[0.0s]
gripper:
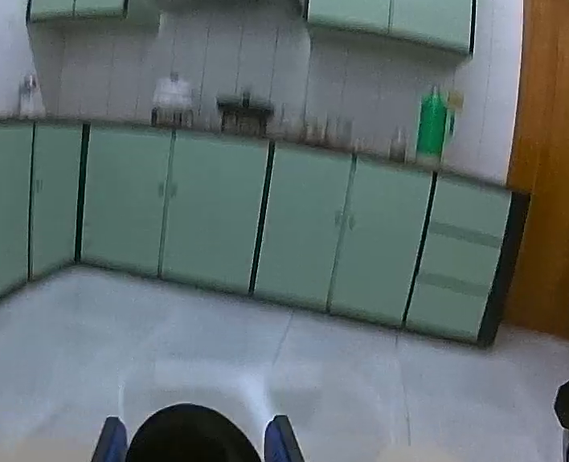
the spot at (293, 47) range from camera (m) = 2.6
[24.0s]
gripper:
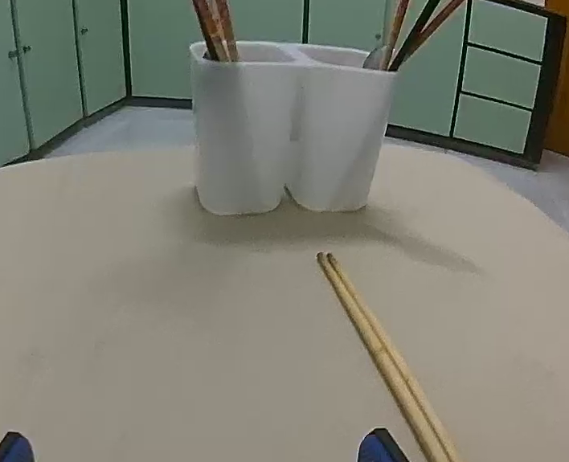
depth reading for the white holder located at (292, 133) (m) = 0.4
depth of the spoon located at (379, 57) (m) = 0.4
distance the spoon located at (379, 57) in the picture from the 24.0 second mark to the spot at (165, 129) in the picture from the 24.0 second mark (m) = 1.9
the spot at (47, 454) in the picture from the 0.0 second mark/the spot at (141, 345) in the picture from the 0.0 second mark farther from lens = spot at (141, 345) in the picture from the 0.0 second mark
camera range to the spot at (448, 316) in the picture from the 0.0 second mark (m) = 2.2
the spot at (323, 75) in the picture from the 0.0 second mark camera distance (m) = 2.6
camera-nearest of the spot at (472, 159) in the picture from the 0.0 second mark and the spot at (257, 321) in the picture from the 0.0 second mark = spot at (257, 321) in the picture from the 0.0 second mark
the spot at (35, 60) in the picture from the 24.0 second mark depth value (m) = 1.7
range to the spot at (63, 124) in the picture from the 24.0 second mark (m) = 2.0
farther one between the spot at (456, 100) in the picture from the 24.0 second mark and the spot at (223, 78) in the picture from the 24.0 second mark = spot at (456, 100) in the picture from the 24.0 second mark
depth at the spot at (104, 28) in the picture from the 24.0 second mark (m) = 2.1
